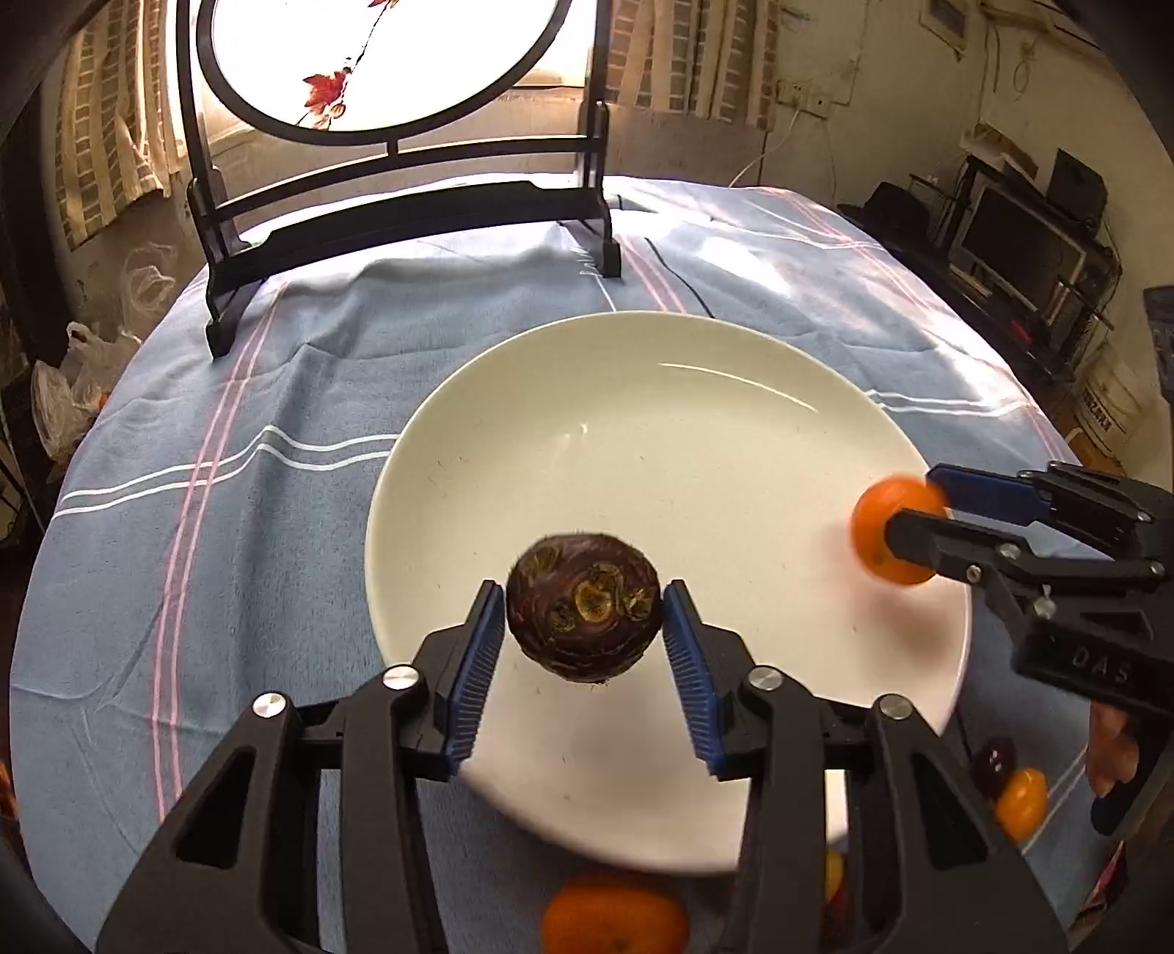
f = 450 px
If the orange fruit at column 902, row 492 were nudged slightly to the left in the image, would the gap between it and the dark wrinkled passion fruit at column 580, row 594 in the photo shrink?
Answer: yes
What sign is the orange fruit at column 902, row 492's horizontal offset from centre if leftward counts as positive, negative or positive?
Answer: negative
